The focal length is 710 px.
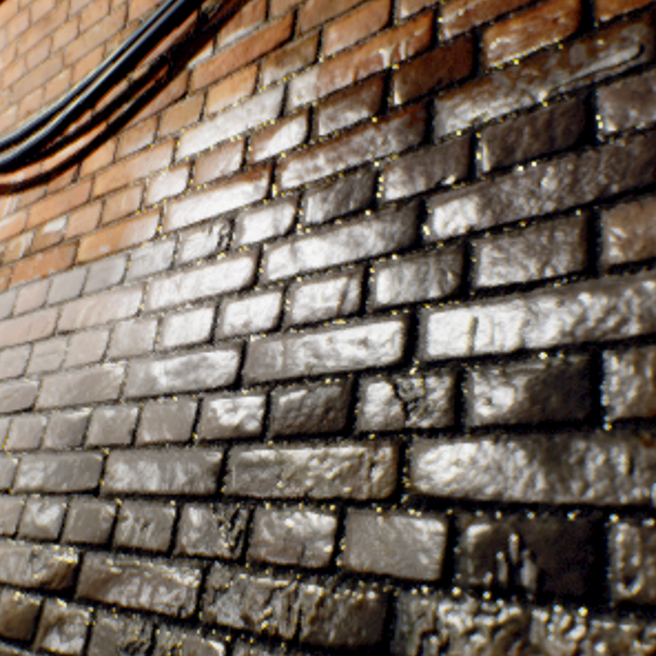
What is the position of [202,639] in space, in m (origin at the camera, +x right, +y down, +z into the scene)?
(-0.18, 0.45, 0.99)

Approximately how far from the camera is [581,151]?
0.98 meters

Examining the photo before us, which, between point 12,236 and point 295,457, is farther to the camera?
point 12,236

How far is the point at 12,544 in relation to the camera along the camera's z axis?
1355 millimetres

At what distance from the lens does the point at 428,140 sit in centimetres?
114

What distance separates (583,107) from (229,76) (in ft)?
2.67

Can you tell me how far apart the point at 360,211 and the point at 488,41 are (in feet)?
1.03

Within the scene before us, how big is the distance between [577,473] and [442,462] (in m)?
0.16

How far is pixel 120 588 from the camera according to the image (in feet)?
3.70

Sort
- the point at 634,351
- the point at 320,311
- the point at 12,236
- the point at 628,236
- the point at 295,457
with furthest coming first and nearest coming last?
1. the point at 12,236
2. the point at 320,311
3. the point at 295,457
4. the point at 628,236
5. the point at 634,351

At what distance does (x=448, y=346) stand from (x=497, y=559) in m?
0.28

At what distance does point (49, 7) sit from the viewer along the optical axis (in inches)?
88.1

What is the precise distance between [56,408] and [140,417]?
0.98 feet

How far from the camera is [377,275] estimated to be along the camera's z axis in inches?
42.8

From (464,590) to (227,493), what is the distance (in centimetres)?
40

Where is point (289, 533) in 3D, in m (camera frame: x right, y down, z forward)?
(-0.06, 0.29, 0.99)

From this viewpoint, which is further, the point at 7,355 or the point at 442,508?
the point at 7,355

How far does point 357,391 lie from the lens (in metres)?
1.02

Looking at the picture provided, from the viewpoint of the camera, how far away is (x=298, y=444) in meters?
1.05

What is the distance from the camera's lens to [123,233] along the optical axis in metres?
1.58

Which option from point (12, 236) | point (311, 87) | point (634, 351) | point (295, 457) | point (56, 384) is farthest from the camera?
point (12, 236)

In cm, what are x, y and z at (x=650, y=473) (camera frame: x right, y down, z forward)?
(31, 15, 78)

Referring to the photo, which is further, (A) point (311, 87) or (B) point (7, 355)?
(B) point (7, 355)
